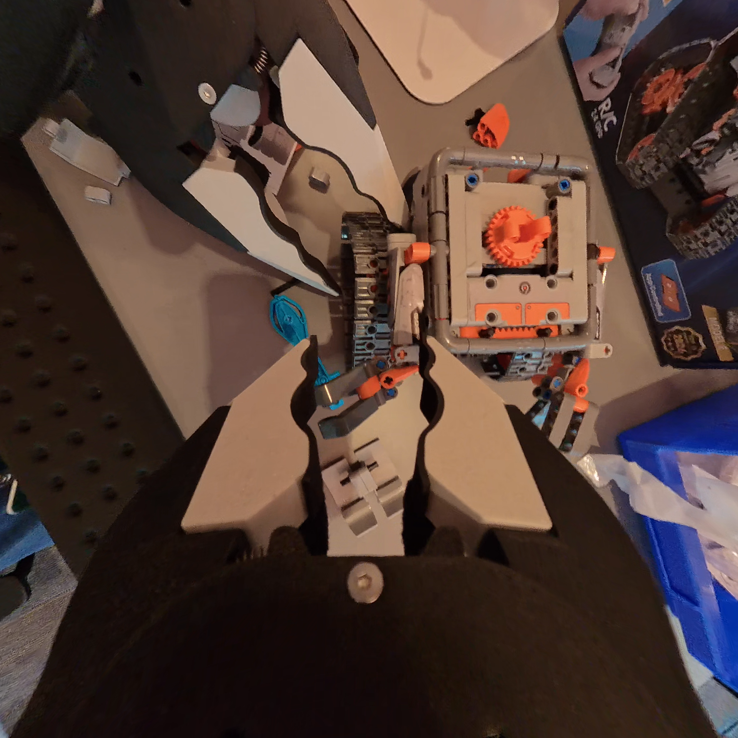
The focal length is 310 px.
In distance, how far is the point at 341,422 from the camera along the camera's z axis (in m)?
0.15

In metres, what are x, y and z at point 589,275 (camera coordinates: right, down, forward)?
(0.112, -0.047, 0.157)

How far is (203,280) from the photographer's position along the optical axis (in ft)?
0.78

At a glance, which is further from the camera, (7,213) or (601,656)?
(7,213)

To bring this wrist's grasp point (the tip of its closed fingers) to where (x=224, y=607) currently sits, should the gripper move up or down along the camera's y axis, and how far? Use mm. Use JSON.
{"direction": "down", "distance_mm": 51}

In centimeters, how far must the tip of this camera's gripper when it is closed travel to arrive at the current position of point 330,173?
17.5

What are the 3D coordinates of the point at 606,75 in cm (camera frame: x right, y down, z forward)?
(19.3, -23.9, 25.2)

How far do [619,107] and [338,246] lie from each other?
255 millimetres

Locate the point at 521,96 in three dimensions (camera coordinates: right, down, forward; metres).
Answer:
(0.134, -0.239, 0.272)

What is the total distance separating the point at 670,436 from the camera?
247 mm

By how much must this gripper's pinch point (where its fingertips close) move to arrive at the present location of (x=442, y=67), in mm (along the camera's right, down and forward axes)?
(60, -236, 105)

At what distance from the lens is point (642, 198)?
25.9cm

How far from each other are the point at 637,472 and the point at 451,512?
272mm

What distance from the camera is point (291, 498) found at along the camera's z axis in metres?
0.07

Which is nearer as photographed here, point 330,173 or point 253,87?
point 253,87

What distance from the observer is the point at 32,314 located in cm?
20.2

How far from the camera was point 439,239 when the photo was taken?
14.4 cm

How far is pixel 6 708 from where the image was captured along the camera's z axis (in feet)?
3.44

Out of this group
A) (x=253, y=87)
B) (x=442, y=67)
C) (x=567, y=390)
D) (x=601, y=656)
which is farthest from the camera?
(x=442, y=67)

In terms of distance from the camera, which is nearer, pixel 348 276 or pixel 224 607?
pixel 224 607

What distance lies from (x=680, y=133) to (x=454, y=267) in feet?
0.78

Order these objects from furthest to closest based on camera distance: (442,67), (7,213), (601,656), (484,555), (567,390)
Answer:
(442,67) > (7,213) > (567,390) > (484,555) > (601,656)

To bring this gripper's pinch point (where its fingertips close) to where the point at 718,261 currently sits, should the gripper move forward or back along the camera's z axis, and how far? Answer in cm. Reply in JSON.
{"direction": "forward", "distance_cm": 7.7}

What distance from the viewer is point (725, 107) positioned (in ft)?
0.66

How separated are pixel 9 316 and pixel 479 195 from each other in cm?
29.3

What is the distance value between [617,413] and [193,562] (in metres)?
0.35
